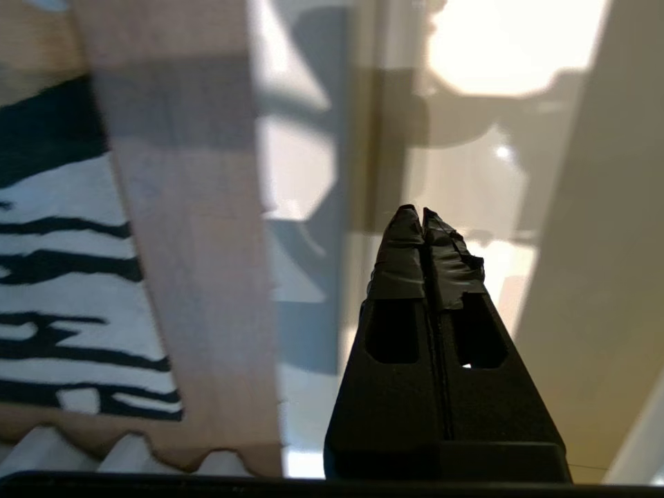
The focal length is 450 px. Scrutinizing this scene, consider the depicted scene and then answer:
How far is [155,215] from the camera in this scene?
607 millimetres

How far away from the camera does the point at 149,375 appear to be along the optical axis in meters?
0.767

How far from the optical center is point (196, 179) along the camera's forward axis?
57.2cm

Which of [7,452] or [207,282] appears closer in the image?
[207,282]

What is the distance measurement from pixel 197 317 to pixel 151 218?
0.169m

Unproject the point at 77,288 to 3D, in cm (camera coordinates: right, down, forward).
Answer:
(-37.2, 5.9, 68.7)

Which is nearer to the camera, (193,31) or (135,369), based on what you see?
(193,31)

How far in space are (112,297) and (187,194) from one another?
223 millimetres

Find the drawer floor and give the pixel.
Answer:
(487, 173)

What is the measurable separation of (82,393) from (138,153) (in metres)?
0.486

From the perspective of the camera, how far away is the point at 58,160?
582mm

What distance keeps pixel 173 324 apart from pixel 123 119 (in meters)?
0.310

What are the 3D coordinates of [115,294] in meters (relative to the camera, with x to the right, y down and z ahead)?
(-0.315, 0.068, 0.683)

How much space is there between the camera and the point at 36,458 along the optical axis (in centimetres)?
84.5

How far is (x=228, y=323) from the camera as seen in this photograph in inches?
27.04

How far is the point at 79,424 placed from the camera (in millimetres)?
864

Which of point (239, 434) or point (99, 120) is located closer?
point (99, 120)

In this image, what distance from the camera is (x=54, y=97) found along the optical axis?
0.542 meters
